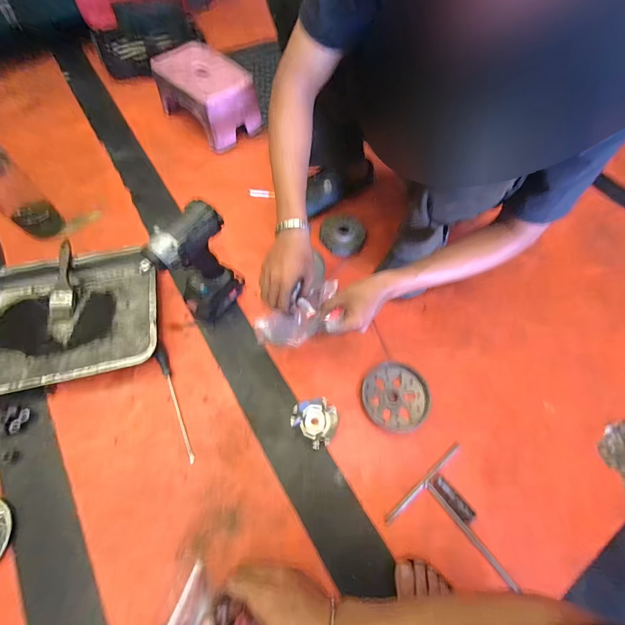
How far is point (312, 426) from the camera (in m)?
0.595
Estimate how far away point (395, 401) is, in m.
0.612
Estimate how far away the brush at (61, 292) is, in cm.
68.2
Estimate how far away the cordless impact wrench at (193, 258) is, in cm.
60.0
